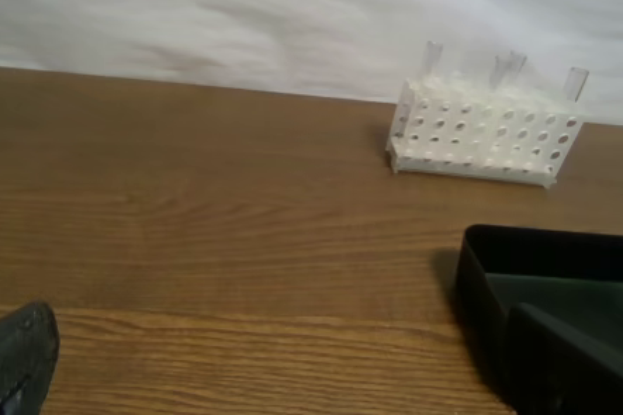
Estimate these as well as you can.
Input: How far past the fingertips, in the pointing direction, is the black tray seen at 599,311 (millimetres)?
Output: 193 mm
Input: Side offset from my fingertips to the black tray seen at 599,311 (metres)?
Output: Right 0.241 m
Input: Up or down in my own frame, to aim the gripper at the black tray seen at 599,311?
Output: Down
